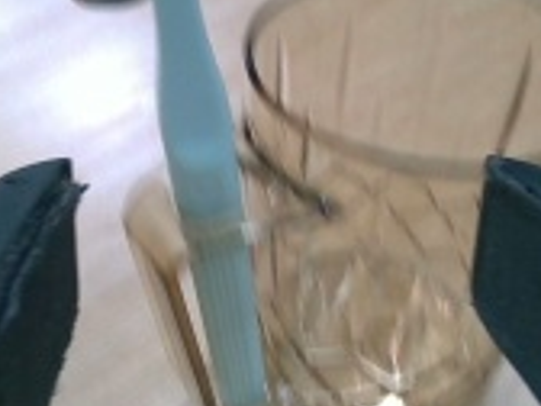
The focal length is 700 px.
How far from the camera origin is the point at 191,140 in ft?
0.378

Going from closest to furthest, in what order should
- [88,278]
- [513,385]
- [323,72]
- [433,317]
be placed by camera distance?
[433,317], [323,72], [513,385], [88,278]

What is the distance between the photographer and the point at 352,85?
0.193 metres

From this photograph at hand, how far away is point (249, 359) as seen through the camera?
0.164 meters

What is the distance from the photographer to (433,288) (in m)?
0.150

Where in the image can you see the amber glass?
[420, 201]

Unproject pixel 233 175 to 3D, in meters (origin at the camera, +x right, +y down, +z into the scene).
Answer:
(-0.007, -0.005, 0.124)

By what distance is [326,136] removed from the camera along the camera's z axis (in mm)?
128

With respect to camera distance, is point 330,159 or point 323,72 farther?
point 323,72

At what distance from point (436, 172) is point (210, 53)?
1.79 inches

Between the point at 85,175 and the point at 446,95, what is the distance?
0.142 metres

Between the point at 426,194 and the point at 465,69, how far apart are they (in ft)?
0.225

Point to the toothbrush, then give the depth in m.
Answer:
(198,127), 0.114 m

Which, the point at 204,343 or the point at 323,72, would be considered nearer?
the point at 204,343

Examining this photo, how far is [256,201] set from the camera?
0.147 m

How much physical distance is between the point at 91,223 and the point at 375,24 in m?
0.124

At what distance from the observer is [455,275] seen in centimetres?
14.7

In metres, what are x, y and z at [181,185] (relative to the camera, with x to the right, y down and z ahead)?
(-0.016, -0.003, 0.124)

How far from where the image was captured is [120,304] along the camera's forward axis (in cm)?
22.1
